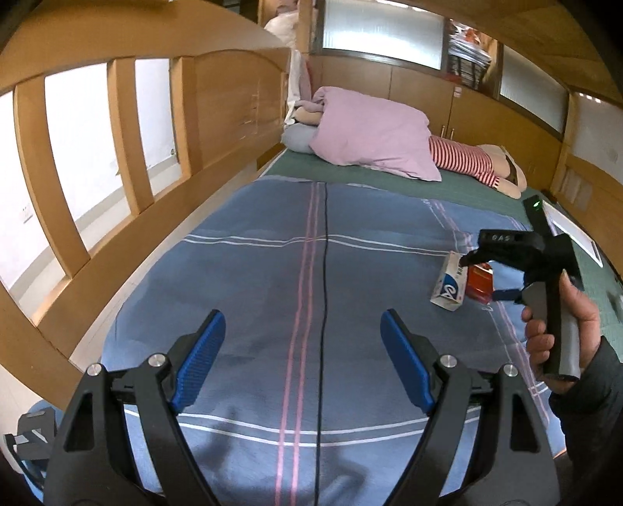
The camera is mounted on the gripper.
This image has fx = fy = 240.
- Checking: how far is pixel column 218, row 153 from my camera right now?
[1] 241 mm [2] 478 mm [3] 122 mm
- 2
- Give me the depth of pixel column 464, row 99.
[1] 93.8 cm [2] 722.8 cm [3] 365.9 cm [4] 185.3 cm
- 1
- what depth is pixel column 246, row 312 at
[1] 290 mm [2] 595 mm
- 1
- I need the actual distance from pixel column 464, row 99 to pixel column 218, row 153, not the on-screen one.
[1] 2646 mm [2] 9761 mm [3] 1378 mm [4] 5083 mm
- 3
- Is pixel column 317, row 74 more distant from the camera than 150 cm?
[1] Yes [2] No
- 2
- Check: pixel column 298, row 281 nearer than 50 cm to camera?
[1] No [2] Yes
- 2
